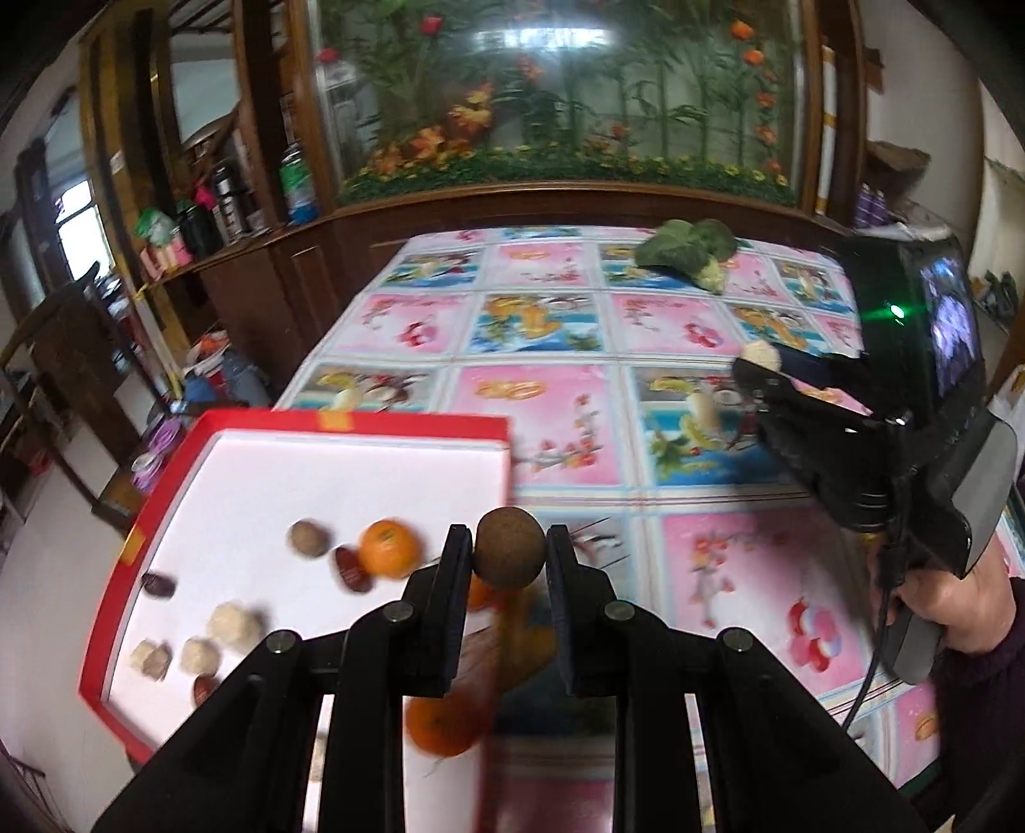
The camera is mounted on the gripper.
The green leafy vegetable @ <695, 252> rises 0.08m from the work surface.
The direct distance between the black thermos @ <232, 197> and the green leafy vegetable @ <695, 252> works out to 1.75m.
